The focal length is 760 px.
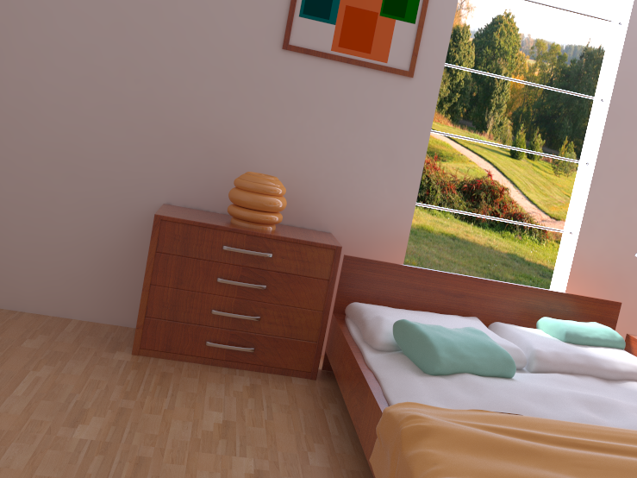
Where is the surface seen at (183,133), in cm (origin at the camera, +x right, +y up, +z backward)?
(-63, 49, -363)

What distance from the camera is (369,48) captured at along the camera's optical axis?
144 inches

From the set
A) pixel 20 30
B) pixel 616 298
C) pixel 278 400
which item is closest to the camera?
pixel 278 400

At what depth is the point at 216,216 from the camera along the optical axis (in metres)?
3.59

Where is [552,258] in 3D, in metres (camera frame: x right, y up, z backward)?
(1.88, -0.16, -6.03)

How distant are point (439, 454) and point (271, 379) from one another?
4.80 ft

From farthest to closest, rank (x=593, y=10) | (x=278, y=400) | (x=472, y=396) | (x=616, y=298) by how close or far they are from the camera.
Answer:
(x=593, y=10) > (x=616, y=298) > (x=278, y=400) > (x=472, y=396)

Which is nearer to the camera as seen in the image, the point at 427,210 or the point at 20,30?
the point at 20,30

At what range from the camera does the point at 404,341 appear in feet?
9.51

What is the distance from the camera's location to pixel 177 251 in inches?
130

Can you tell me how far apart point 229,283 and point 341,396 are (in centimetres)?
69

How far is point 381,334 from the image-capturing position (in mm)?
2995

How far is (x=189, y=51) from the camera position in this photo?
11.7ft

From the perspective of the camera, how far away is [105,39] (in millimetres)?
3535

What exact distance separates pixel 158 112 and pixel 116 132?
210mm

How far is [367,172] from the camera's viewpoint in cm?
375

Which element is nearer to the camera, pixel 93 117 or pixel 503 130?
pixel 93 117

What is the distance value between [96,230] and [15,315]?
0.53m

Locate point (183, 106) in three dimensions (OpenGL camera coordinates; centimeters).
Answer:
(-63, 62, -362)

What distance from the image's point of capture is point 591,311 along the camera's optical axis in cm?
372

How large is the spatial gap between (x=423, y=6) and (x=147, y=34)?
130cm

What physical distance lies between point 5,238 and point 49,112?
62cm

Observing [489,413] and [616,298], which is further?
[616,298]
